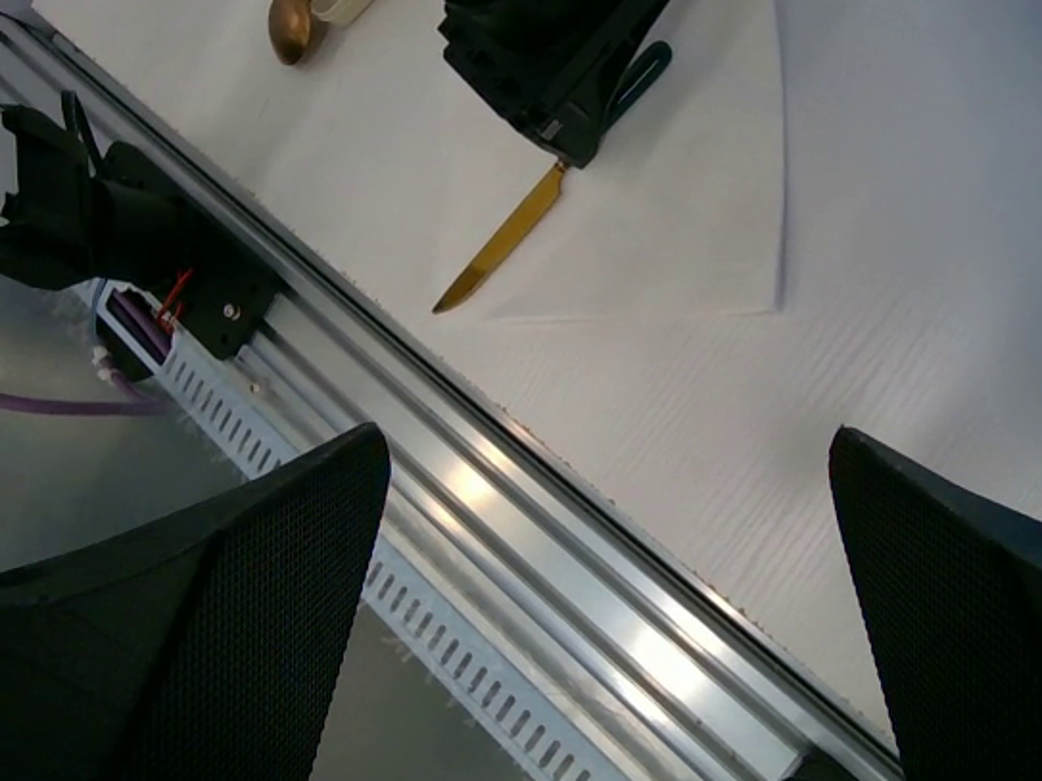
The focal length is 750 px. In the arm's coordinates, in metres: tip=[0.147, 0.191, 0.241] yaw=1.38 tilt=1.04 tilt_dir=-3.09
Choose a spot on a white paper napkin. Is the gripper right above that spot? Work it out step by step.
White paper napkin: pixel (663, 229)
Going straight down, the gripper lands at: (794, 437)
Gap right in the image ≈ -0.063 m
Gap up in the image ≈ 0.107 m
Image right, in the arm's axes = (cos(yaw), sin(yaw)) = (cos(1.38), sin(1.38)) = (0.190, 0.982)
Image up, in the arm's axes = (-sin(yaw), cos(yaw)) = (-0.982, 0.190)
Move = gap right * image right + gap up * image up = -0.063 * (0.190, 0.982) + 0.107 * (-0.982, 0.190) = (-0.117, -0.042) m
New position = tip + move = (0.147, 0.191) + (-0.117, -0.042) = (0.030, 0.149) m
Length of the move = sqrt((-0.117)^2 + (-0.042)^2) = 0.124 m
Lined up (within 0.02 m)? 0.124 >= 0.02, so no
